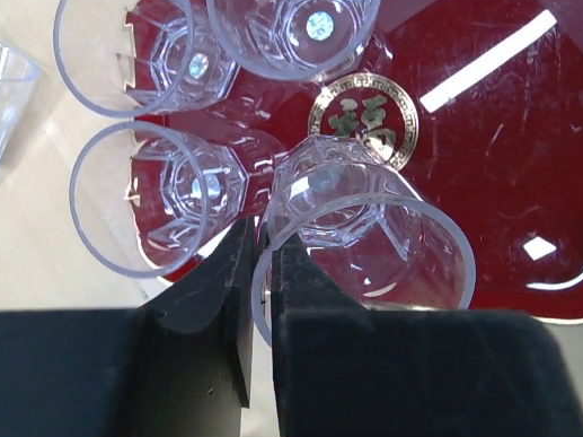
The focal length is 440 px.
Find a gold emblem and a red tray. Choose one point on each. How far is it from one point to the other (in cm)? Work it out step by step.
Gold emblem: pixel (387, 125), depth ≈ 21.9 cm
Red tray: pixel (530, 157), depth ≈ 20.4 cm
Gap across the image ≈ 6.6 cm
Depth gap = 21.9 − 20.4 = 1.5 cm
Straight-line distance = √(gap across the image² + depth gap²) = √(6.6² + 1.5²) = 6.8 cm
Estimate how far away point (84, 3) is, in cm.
18.3
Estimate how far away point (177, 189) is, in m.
0.237
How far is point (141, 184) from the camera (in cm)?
24.1
